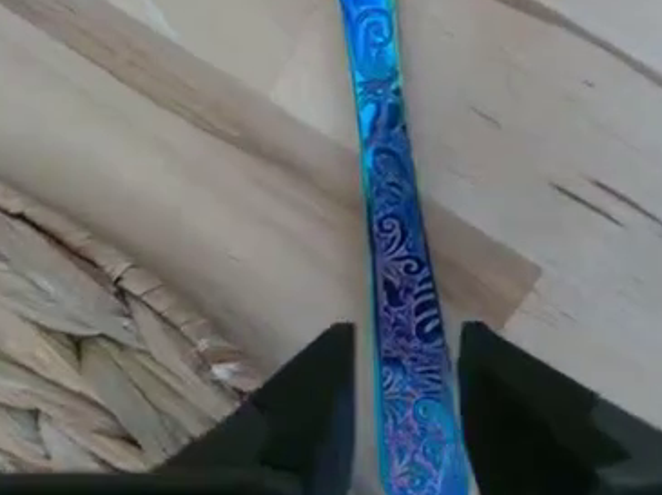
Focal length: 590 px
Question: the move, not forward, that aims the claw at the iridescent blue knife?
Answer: Right 0.3 centimetres, down 2.3 centimetres

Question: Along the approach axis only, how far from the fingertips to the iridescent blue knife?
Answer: 0.9 centimetres

